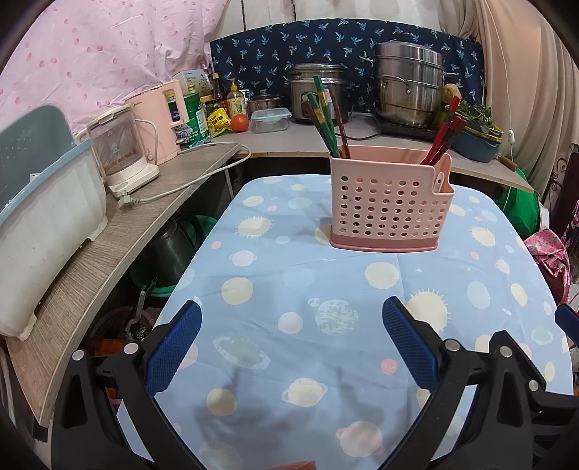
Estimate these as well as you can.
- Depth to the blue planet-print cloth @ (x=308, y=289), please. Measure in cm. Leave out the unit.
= 29.0
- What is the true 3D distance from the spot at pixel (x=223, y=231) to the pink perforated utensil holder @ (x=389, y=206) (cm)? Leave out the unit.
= 29.1
